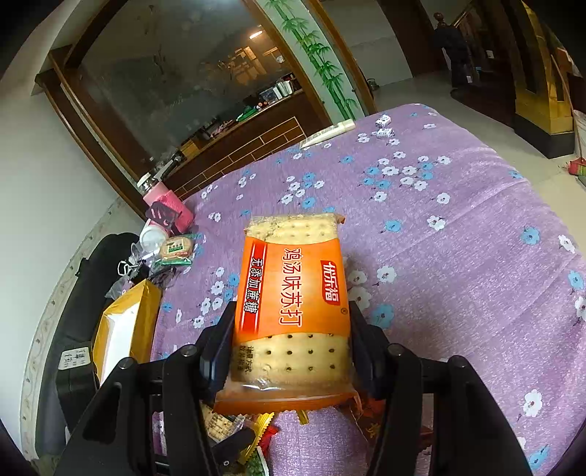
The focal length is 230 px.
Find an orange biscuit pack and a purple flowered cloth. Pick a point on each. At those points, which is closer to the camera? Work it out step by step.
Orange biscuit pack: at (292, 319), depth ≈ 9.9 cm
Purple flowered cloth: at (456, 258), depth ≈ 16.8 cm
Depths: 9.9 < 16.8
Closer to the camera: orange biscuit pack
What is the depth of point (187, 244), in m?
0.451
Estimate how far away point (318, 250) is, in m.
0.127
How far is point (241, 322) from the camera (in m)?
0.100
